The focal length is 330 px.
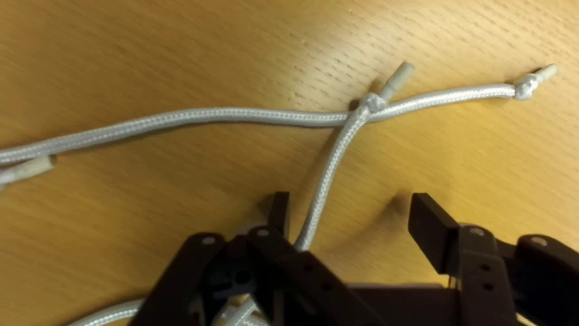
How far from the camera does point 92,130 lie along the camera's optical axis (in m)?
0.146

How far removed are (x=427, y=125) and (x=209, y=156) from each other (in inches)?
4.34

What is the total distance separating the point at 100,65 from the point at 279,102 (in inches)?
3.18

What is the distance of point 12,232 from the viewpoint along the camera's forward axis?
0.151m

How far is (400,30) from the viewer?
162mm

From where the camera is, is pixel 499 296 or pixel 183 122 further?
pixel 183 122

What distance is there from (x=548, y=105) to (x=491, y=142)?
0.121 ft

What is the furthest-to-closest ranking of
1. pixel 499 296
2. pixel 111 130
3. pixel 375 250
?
pixel 375 250, pixel 111 130, pixel 499 296

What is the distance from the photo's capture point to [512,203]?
182mm

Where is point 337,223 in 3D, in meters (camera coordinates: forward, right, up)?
(0.170, 0.024, -0.030)

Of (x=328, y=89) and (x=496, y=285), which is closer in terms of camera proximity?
(x=496, y=285)

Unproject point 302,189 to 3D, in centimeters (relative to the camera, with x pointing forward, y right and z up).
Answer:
(16.6, 0.5, -1.2)

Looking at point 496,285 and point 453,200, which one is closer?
point 496,285

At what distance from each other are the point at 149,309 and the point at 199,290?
0.013m

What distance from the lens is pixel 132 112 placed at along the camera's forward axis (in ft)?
0.493

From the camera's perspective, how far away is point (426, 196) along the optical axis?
156mm

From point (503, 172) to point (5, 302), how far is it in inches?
10.03

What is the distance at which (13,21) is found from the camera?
0.140 metres

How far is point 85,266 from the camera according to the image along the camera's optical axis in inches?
6.17

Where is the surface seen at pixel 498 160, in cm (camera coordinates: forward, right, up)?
(17.8, 11.1, 0.2)

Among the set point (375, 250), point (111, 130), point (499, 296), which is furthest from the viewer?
point (375, 250)

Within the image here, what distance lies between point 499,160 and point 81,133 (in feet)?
0.676

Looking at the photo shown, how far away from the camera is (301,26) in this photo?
155mm
